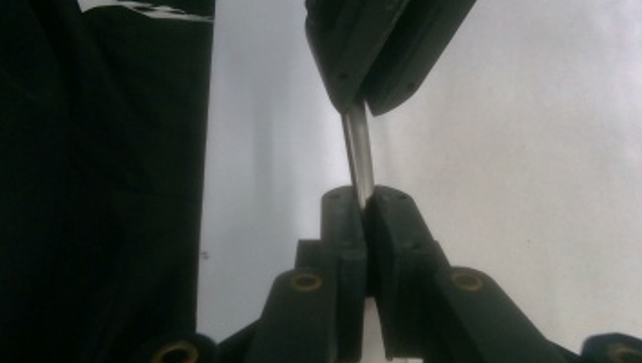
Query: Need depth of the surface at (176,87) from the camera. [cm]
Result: Seen from the camera, the surface at (176,87) lies at a depth of 21.1cm.
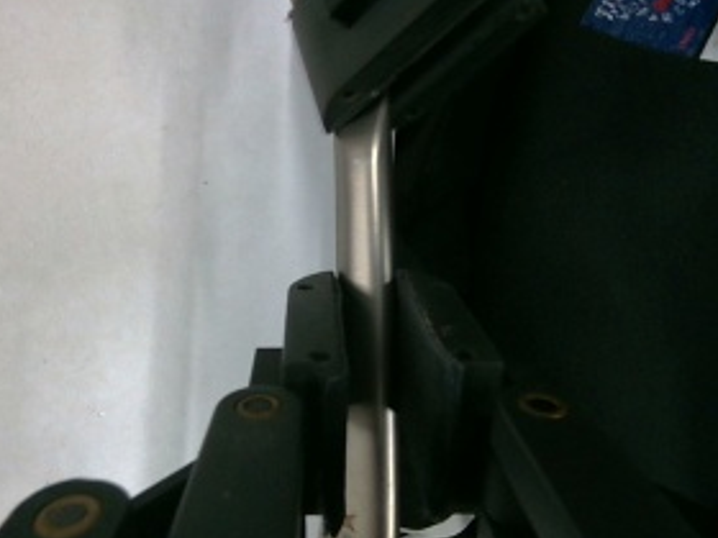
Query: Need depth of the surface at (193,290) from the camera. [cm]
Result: Seen from the camera, the surface at (193,290) lies at a depth of 14.5cm.
